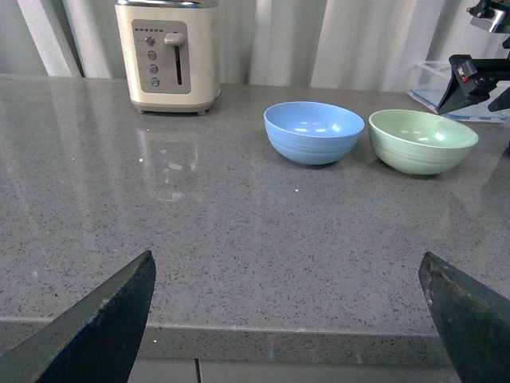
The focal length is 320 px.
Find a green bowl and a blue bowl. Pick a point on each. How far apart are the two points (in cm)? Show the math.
Green bowl: at (433, 148), depth ≈ 35.9 cm
Blue bowl: at (308, 124), depth ≈ 48.3 cm
Gap in the image plane ≈ 13.3 cm
Depth gap = 48.3 − 35.9 = 12.4 cm
Straight-line distance = √(gap in the image plane² + depth gap²) = √(13.3² + 12.4²) = 18.2 cm
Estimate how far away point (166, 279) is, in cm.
25.3
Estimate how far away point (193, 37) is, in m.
0.497
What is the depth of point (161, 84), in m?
0.530
